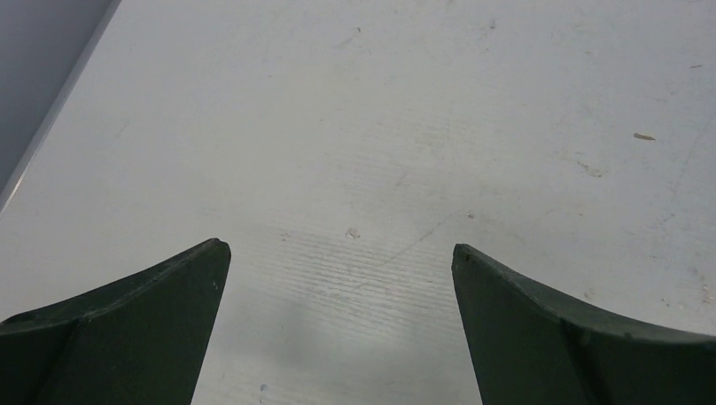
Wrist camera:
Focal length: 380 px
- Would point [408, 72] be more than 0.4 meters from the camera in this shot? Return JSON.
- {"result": false}
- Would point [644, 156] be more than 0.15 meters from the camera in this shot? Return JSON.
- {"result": true}
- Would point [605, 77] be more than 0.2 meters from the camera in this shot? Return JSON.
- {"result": true}
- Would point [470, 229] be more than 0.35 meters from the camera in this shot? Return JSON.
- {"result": false}
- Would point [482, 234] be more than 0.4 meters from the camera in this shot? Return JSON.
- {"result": false}
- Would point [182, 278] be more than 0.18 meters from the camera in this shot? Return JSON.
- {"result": false}
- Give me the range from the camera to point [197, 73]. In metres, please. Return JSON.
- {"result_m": 0.277}
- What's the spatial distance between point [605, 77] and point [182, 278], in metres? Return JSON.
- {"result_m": 0.286}
